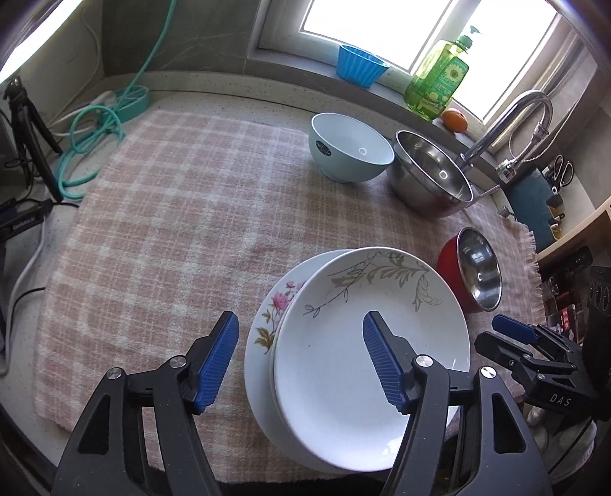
Between the pink-flowered plate located at (267, 324) and the blue cup located at (359, 70), the one closer to the camera is the pink-flowered plate.
Looking through the camera, the orange located at (454, 120) is about 15.3 inches away.
The camera depth at the red-sided steel bowl located at (477, 271) is 9.3 inches.
In this image, the depth of the pink checked cloth located at (172, 210) is roughly 7.6 inches.
The direct distance between the pink-flowered plate located at (267, 324) and the green bottle located at (435, 79) works out to 19.9 inches.
Looking through the camera, the green bottle located at (435, 79) is about 12.1 inches away.
The depth of pixel (432, 140) is 16.6 inches.
